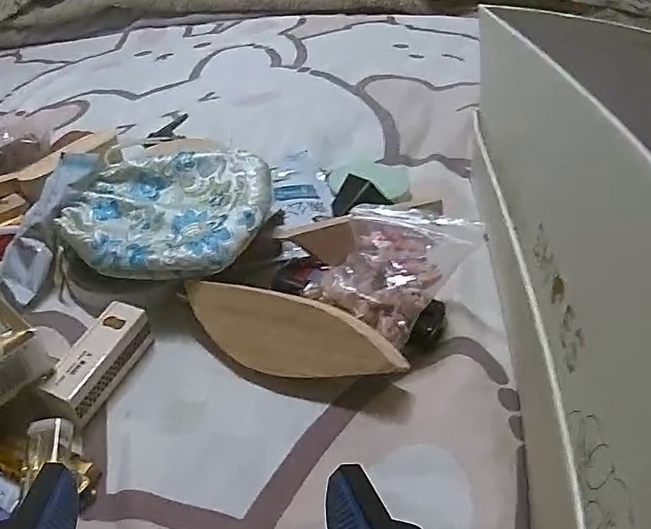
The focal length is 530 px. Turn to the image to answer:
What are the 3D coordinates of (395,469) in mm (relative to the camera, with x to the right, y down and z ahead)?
(26, 69, 172)

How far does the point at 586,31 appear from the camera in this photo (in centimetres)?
27.2

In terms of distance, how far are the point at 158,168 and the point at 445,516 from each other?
0.217m

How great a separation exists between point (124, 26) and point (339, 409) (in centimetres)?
84.2

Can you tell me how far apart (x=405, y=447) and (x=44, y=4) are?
96.1 cm

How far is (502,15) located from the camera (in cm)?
27.5

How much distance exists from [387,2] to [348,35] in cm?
20.2

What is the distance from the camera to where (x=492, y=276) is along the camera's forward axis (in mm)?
257

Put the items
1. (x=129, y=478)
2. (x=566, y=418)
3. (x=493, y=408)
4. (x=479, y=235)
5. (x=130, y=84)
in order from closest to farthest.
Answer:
(x=566, y=418) → (x=129, y=478) → (x=493, y=408) → (x=479, y=235) → (x=130, y=84)

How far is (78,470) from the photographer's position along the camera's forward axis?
0.163m

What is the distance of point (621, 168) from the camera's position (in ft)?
0.372

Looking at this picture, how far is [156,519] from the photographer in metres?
0.156

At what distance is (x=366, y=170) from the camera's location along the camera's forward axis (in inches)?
12.89

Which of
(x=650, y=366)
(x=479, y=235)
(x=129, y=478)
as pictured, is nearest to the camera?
(x=650, y=366)

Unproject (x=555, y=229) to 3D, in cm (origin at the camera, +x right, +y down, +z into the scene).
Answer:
(7.8, -1.4, 16.7)

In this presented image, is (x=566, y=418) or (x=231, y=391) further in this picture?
(x=231, y=391)

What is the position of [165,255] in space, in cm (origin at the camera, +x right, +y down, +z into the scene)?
(-6.8, -0.4, 21.9)

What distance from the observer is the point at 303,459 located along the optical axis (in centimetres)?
17.7

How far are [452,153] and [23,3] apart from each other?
2.768ft

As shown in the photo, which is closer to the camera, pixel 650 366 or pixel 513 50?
pixel 650 366

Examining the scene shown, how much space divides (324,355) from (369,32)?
56.7 cm

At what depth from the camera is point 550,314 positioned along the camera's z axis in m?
0.166
